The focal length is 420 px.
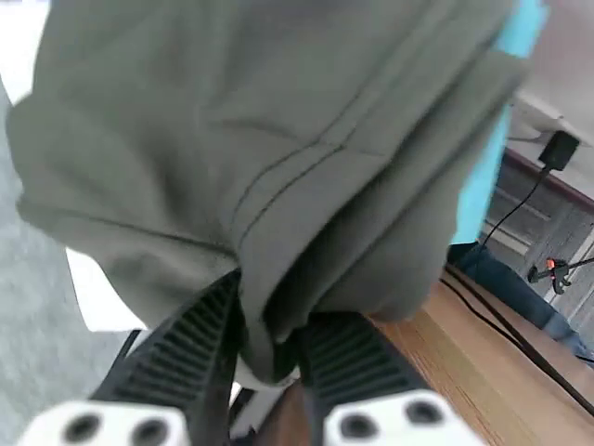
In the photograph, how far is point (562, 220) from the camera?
120.6 cm

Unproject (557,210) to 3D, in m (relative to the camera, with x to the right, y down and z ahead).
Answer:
(0.750, -0.019, 1.196)

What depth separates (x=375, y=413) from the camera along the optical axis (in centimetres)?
7.5

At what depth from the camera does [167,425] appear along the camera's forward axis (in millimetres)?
72

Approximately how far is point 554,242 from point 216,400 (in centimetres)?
137.7

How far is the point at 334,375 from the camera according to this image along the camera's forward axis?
8.9 cm

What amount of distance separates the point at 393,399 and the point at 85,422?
55mm

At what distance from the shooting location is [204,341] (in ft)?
0.317

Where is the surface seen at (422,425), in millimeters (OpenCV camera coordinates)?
(23, 36, 74)

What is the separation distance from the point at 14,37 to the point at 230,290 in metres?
0.168

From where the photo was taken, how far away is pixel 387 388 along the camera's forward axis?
0.084m

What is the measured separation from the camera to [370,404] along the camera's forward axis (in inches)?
3.00

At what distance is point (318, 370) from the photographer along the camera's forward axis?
0.091 meters

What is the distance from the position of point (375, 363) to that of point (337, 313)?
0.022 metres
